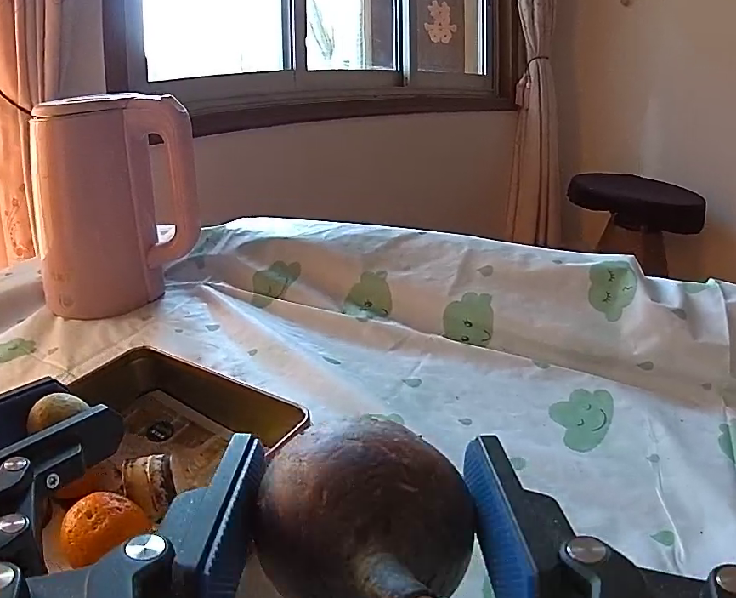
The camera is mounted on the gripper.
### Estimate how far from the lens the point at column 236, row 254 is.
About 0.513 m

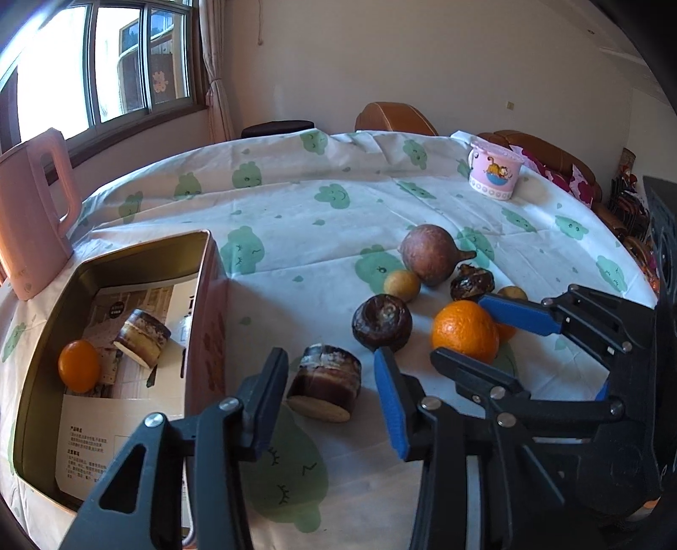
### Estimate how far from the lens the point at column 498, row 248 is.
About 0.240 m

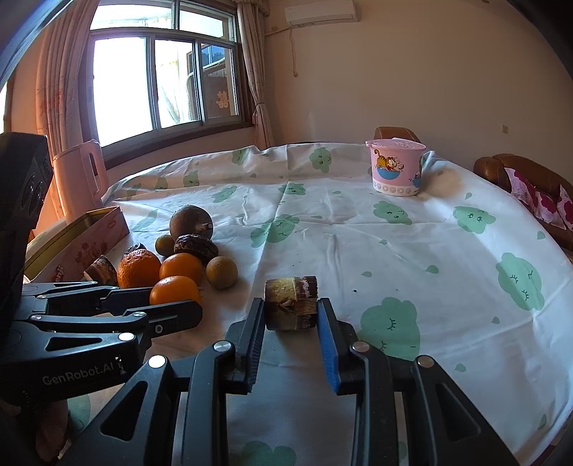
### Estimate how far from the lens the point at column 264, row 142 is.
About 2.191 m

